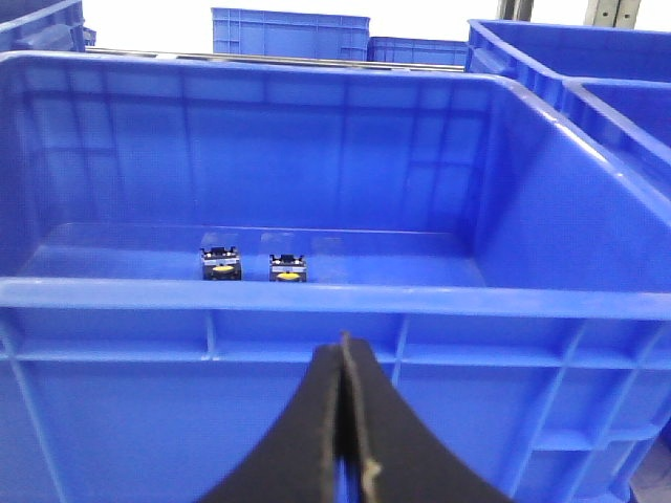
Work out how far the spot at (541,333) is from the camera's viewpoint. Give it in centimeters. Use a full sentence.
From where the picture was taken, the spot at (541,333) is about 19.3 cm away.
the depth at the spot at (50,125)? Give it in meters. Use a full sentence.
In camera coordinates, the spot at (50,125) has a depth of 0.449 m.
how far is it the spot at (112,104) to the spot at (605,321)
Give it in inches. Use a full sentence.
Measured in 3D, the distance from the spot at (112,104) to the spot at (605,321) is 16.0 in.
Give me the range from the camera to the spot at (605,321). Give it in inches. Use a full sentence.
The depth of the spot at (605,321) is 7.5 in.
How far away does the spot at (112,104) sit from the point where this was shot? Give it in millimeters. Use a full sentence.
Seen from the camera, the spot at (112,104) lies at a depth of 442 mm.
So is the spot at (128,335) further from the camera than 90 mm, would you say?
yes
